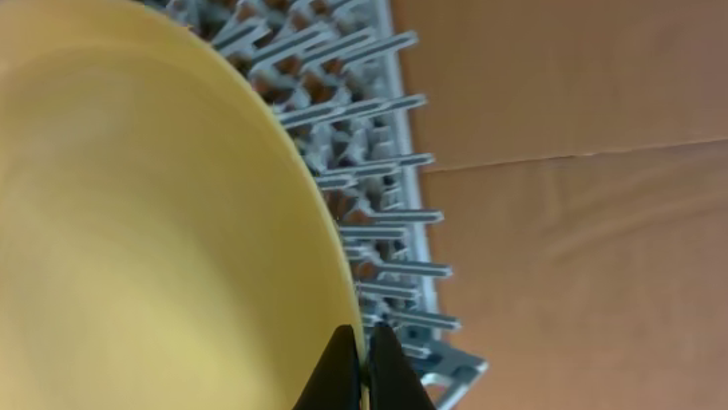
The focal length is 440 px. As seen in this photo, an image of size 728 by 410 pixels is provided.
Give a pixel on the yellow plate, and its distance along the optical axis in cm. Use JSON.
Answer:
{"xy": [106, 232], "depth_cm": 14.2}

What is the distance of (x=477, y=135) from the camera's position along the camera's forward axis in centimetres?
48.1

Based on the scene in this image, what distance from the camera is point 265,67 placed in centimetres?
33.6

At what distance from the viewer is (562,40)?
407mm

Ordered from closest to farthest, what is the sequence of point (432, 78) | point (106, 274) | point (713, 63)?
point (106, 274), point (713, 63), point (432, 78)

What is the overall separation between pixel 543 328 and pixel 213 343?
1.367 ft

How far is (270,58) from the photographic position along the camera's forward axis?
33.5 centimetres

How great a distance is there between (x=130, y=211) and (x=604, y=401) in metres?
0.483

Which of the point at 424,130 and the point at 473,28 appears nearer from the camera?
the point at 473,28

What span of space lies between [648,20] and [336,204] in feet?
1.004

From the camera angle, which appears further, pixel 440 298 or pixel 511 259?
pixel 440 298

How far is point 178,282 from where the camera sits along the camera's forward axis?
143 mm

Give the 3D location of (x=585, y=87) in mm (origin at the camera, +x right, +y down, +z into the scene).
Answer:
(204, -108, 402)

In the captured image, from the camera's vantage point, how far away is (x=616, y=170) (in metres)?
0.399

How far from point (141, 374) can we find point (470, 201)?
40.9 cm

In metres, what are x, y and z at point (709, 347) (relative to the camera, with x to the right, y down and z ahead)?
(0.299, 0.123, 0.379)

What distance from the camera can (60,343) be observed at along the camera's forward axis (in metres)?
0.147

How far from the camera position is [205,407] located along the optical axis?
14.4 centimetres
